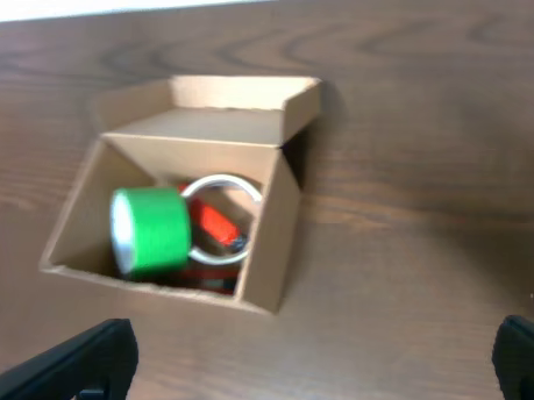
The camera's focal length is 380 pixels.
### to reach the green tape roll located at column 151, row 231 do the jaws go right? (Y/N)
N

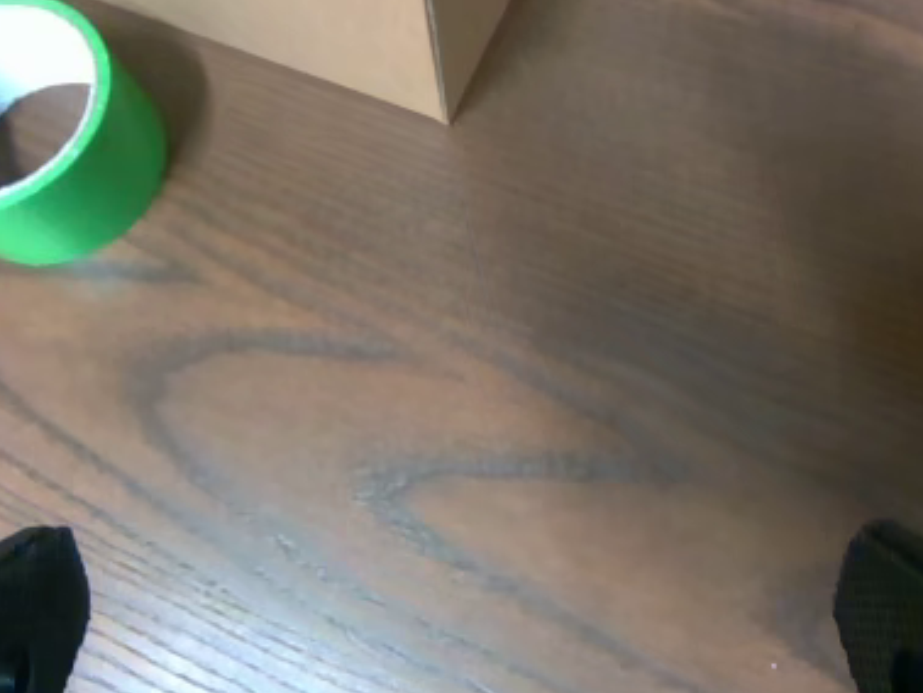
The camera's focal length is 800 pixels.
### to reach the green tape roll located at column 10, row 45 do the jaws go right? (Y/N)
N

